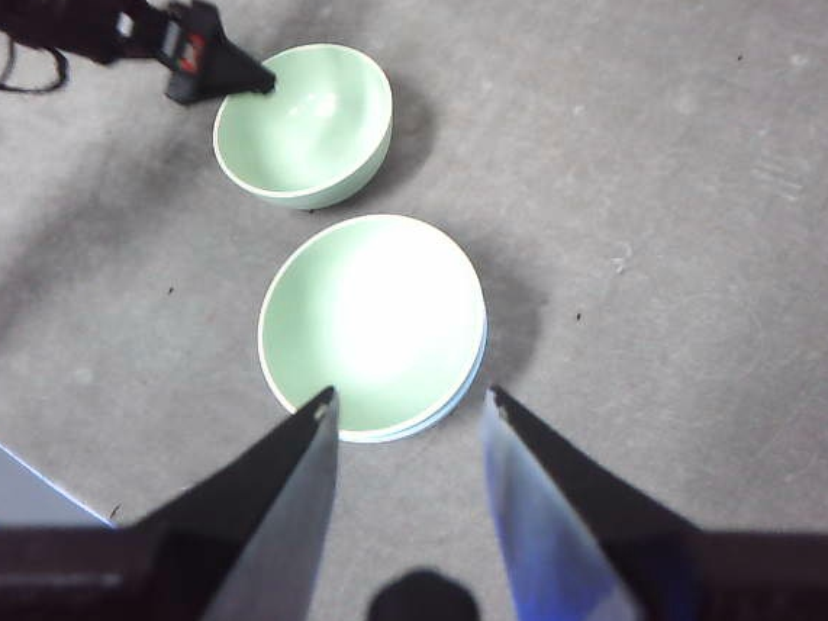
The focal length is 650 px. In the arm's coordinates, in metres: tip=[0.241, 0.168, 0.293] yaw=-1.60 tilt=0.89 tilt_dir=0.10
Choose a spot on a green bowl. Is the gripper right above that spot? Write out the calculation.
Green bowl: pixel (303, 147)
Spot straight below the gripper: (484, 560)
Offset right in the picture ≈ -0.130 m
Offset up in the picture ≈ 0.303 m
Picture right, in the arm's axes = (cos(yaw), sin(yaw)) = (cos(-1.60), sin(-1.60)) = (-0.029, -1.000)
Picture up, in the arm's axes = (-sin(yaw), cos(yaw)) = (1.000, -0.029)
Move = offset right · picture right + offset up · picture up = -0.130 · (-0.029, -1.000) + 0.303 · (1.000, -0.029) = (0.307, 0.121) m
New position = tip + move = (0.241, 0.168) + (0.307, 0.121) = (0.548, 0.289) m
Length of the move = √(0.307² + 0.121²) = 0.330 m
Lined up (within 0.02 m)? 0.330 ≥ 0.02, so no
